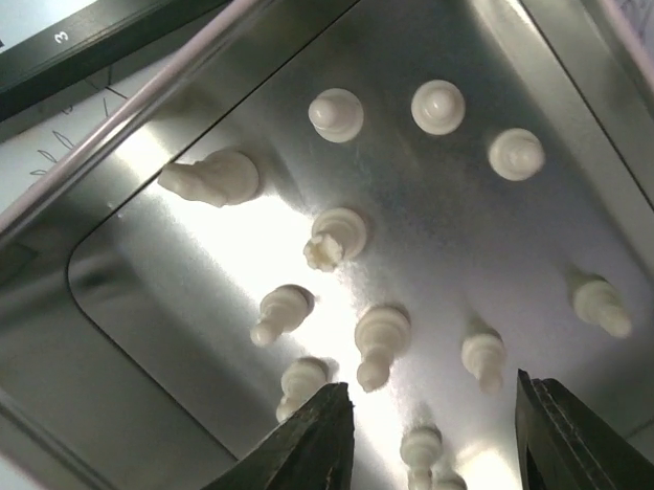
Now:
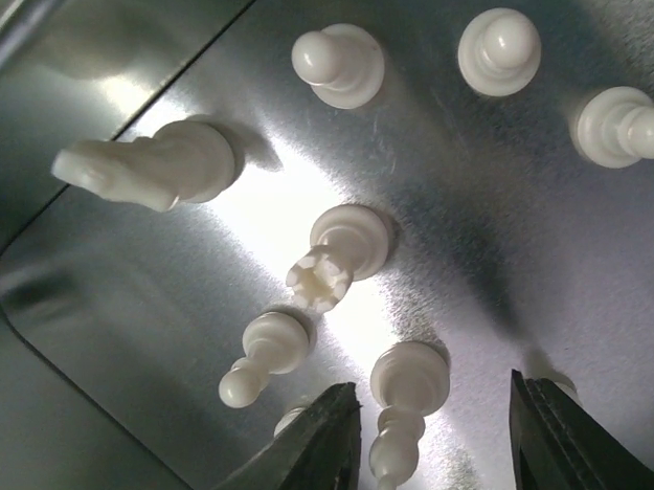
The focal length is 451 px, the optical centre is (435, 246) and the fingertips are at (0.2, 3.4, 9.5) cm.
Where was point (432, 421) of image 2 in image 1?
[399, 363]
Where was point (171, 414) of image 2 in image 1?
[199, 371]
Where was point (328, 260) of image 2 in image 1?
[330, 238]
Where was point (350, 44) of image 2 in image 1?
[341, 102]
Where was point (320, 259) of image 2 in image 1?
[325, 237]
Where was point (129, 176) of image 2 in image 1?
[201, 185]
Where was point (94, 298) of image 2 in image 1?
[145, 280]
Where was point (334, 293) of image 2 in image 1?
[334, 260]
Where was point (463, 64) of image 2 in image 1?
[415, 114]
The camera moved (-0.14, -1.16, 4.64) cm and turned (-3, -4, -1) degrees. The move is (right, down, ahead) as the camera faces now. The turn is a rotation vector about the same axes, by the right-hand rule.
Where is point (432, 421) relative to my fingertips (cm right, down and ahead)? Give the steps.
In image 1: (399, 363)
Lens distortion: small
With the camera's turn undone = (399, 363) rotated by (3, 4, 1) degrees = (429, 337)
Parallax in y = 337 − 421 = -84 px
Pixels from centre = 337 − 246 = 91 px
Depth = (focal length × move down − pixels from centre × move ahead) / parallax = (451 × (-1.16) − 91 × 4.64) / (-84) = (-523.16 − 422.24) / (-84) = -945.4 / (-84) = 11.3 cm
Right of the camera = (x − centre x) × depth / focal length = (432 − 435) × 11.3 / 451 = -0.1 cm
Down from the camera = (y − centre y) × depth / focal length = (421 − 246) × 11.3 / 451 = 4.4 cm
Offset = (right, down, depth) − fingertips = (-0.1, 4.4, 11.3) − (0.2, 3.4, 9.5) = (-0.3, 1.0, 1.8) cm
If I closed now, would that point be between the fingertips? maybe
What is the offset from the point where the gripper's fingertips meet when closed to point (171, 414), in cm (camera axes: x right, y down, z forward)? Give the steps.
In image 1: (199, 371)
Lens distortion: small
With the camera's turn undone = (199, 371) rotated by (3, 4, 1) degrees = (239, 339)
Parallax in y = 339 − 414 = -75 px
Pixels from centre = 339 − 246 = 93 px
Depth = (focal length × move down − pixels from centre × move ahead) / parallax = (451 × (-1.16) − 93 × 4.64) / (-75) = (-523.16 − 431.52) / (-75) = -954.68 / (-75) = 12.7 cm
Right of the camera = (x − centre x) × depth / focal length = (171 − 435) × 12.7 / 451 = -7.4 cm
Down from the camera = (y − centre y) × depth / focal length = (414 − 246) × 12.7 / 451 = 4.7 cm
Offset = (right, down, depth) − fingertips = (-7.4, 4.7, 12.7) − (0.2, 3.4, 9.5) = (-7.6, 1.3, 3.2) cm
If I closed now, would that point be between the fingertips? no
